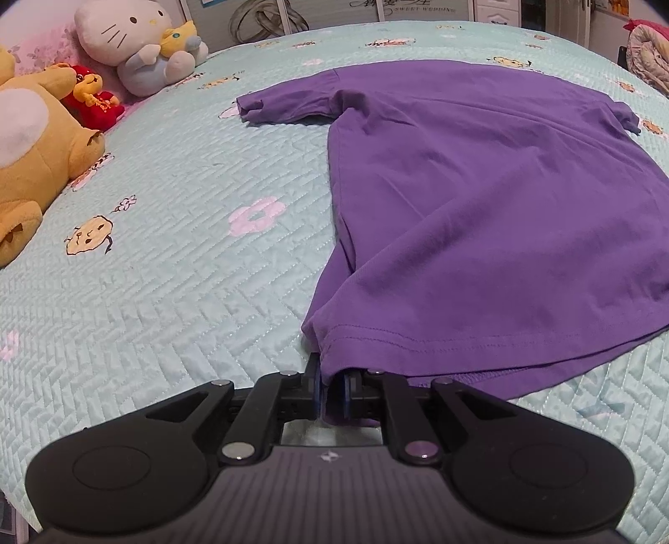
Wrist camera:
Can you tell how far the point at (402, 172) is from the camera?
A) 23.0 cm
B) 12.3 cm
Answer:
A
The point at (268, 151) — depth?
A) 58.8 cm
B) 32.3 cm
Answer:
B
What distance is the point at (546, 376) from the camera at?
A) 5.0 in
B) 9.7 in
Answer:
A
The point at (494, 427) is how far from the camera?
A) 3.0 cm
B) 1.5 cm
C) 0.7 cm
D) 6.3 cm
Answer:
D
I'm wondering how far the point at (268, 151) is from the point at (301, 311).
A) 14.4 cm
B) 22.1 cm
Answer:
B
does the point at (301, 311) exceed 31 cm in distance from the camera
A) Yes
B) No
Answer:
B
